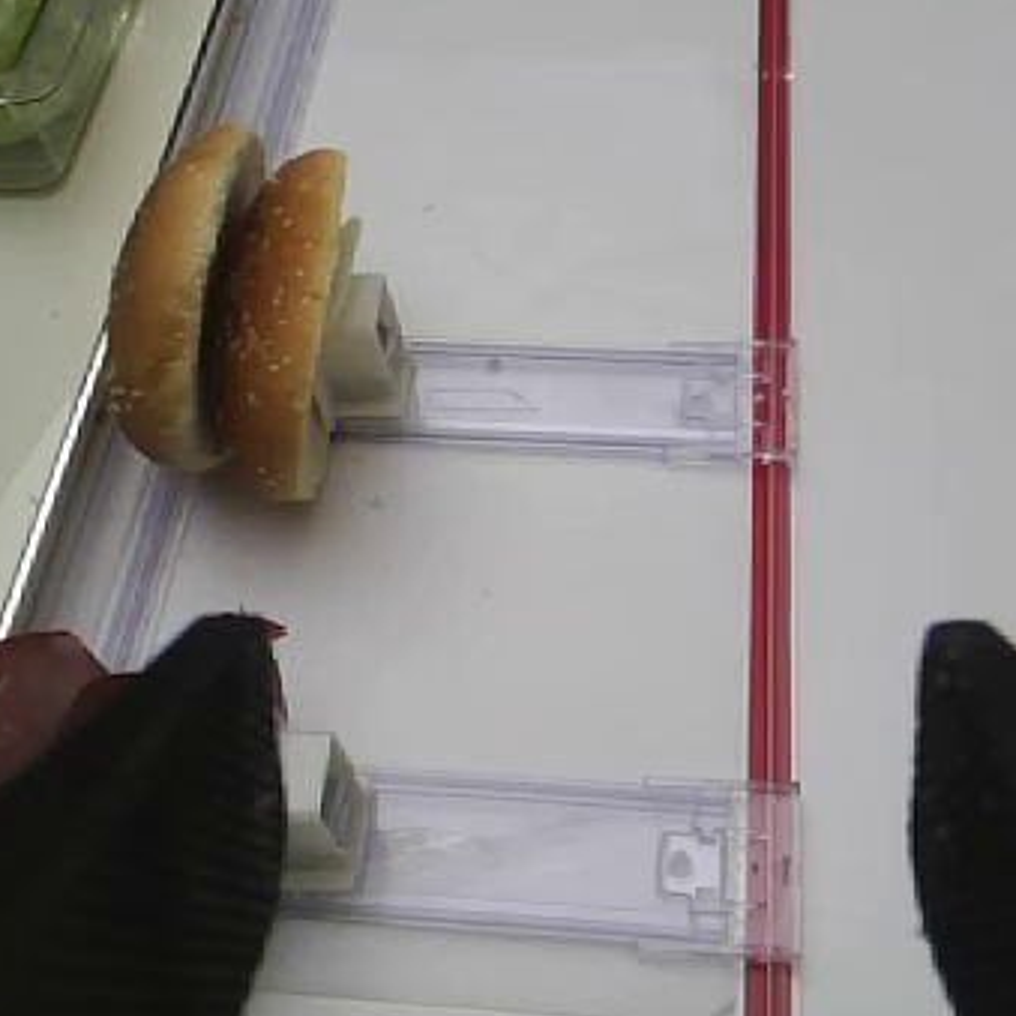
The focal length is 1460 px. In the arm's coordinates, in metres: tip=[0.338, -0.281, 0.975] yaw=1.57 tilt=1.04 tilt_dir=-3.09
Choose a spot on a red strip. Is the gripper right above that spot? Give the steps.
Red strip: at (765, 978)
Where the gripper would land: below the picture
Gap right in the picture ≈ 0.022 m
Gap up in the picture ≈ 0.037 m
Picture right, in the arm's axes = (cos(yaw), sin(yaw)) = (cos(1.57), sin(1.57)) = (0.001, 1.000)
Picture up, in the arm's axes = (-sin(yaw), cos(yaw)) = (-1.000, 0.001)
Move = gap right × picture right + gap up × picture up = 0.022 × (0.001, 1.000) + 0.037 × (-1.000, 0.001) = (-0.037, 0.022) m
Goal = tip + move = (0.338, -0.281) + (-0.037, 0.022) = (0.301, -0.259) m
Distance to move = √((-0.037)² + 0.022²) = 0.043 m
Lined up (within 0.02 m)? 0.043 ≥ 0.02, so no
